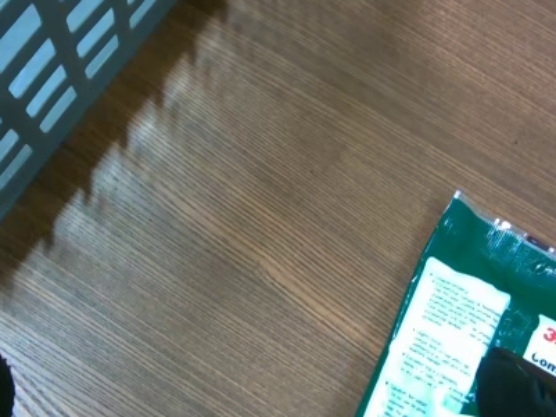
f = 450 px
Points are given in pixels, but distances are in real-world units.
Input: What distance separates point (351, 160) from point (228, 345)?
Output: They're about 13.8 centimeters apart.
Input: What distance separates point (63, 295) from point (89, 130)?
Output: They're about 10.2 centimeters apart.
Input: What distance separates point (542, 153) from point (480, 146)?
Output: They're about 4.4 centimeters apart.
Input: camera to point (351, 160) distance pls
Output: 29.3 centimeters or so.
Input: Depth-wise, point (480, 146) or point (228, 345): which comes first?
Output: I'd say point (228, 345).
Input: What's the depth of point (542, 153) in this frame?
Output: It's roughly 31.2 centimeters from the lens.
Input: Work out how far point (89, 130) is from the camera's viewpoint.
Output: I'd say 27.4 centimeters.
